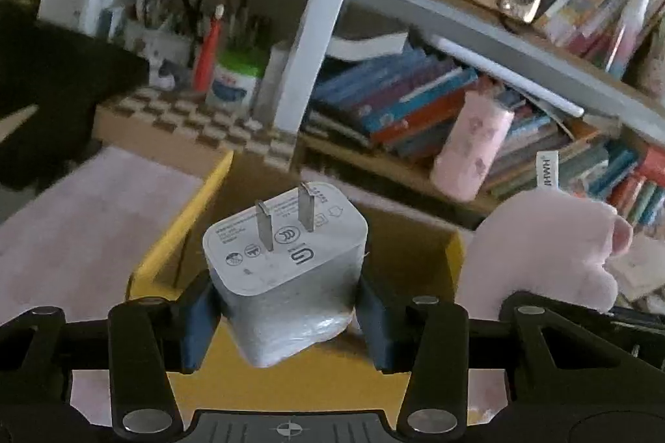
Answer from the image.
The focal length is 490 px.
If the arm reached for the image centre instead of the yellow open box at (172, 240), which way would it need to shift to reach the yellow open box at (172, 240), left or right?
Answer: Left.
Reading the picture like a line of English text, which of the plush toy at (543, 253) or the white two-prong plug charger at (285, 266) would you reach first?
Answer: The white two-prong plug charger.
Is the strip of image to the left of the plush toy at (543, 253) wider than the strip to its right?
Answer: Yes.
